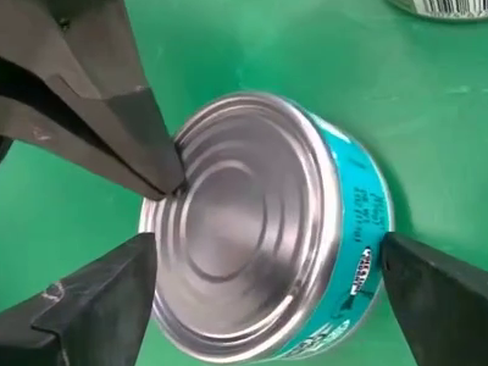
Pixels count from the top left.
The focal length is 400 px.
Q: What's the distance from the claw tips to the can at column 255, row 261, in inches? Answer in JSON.
A: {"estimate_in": 0.3}
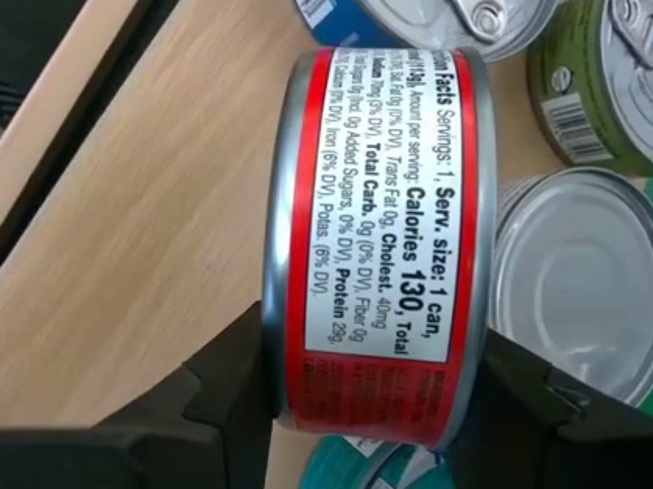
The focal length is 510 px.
Q: What's the distance from the claw tips to the red-labelled tin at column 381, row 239, in inches? Answer in JSON.
A: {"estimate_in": 1.7}
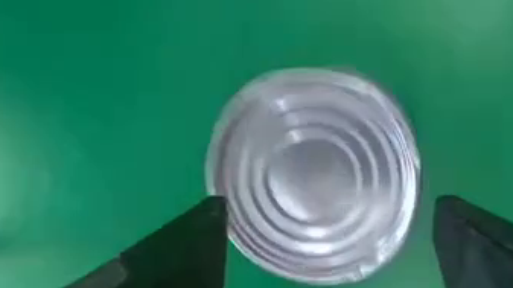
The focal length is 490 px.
Q: What's the distance from the claw tips to the plain ridged-top tin at column 314, row 174, in inches? Answer in JSON.
A: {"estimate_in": 3.1}
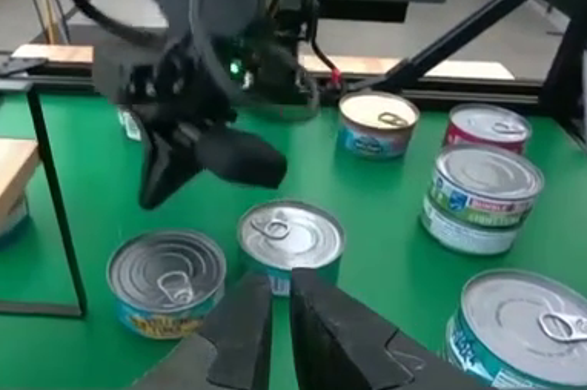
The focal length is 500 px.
Q: What's the distance from the claw tips to the thin black shelf leg at column 60, row 212, in inches? Answer in JSON.
A: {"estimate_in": 9.2}
